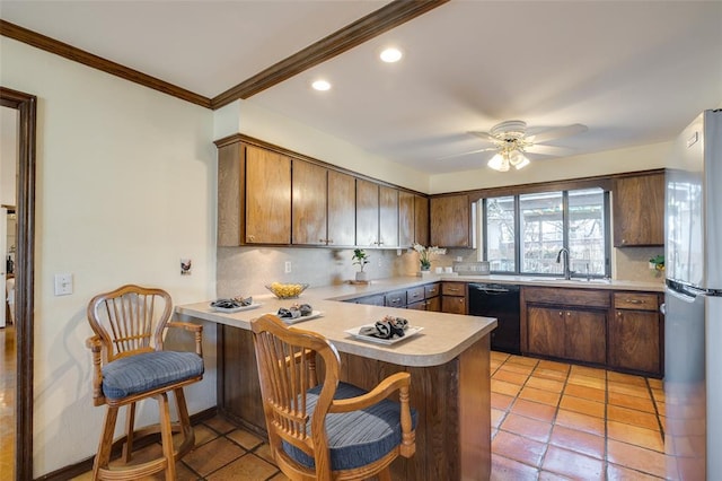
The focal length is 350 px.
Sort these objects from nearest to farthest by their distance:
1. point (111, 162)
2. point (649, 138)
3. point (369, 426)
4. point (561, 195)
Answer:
point (369, 426), point (111, 162), point (649, 138), point (561, 195)

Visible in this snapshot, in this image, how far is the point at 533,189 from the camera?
15.0 ft

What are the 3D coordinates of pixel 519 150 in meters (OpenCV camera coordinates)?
(1.54, -0.87, 3.36)

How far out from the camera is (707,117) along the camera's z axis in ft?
4.33

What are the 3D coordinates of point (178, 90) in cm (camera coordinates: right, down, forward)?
(-135, -111, 257)

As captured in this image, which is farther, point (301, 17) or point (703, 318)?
point (301, 17)

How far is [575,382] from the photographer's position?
3.35 m

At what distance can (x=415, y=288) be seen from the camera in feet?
13.4

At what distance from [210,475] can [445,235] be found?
13.5ft

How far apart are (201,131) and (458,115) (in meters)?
2.15

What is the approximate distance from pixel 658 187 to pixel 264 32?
13.7 ft

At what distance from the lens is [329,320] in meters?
2.04

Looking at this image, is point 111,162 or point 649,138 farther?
point 649,138

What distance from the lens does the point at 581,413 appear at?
2715 millimetres

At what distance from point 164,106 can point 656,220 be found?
4.80 metres

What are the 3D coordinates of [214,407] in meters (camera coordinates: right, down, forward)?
(-1.15, 1.31, 2.72)

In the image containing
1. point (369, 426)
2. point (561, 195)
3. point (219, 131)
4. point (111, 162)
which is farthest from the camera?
point (561, 195)

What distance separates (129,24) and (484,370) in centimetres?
265

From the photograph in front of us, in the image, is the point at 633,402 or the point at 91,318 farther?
the point at 633,402

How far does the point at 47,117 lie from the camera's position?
1993 mm

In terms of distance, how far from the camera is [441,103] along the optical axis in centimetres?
278

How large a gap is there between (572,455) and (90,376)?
3.02 m

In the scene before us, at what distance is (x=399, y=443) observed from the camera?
4.25 ft
